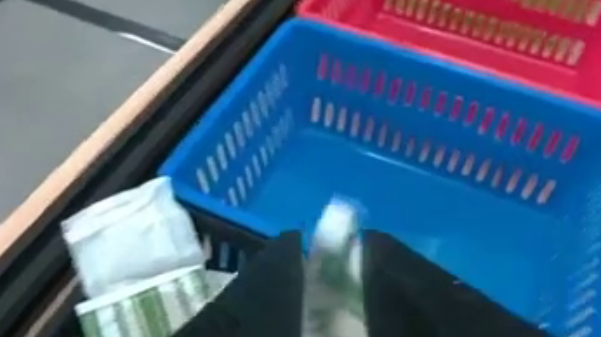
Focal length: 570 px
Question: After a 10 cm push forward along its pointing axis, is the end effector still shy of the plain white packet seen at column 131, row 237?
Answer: no

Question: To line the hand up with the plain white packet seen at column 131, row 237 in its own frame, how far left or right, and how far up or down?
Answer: left: 2.3 in; down: 1.0 in

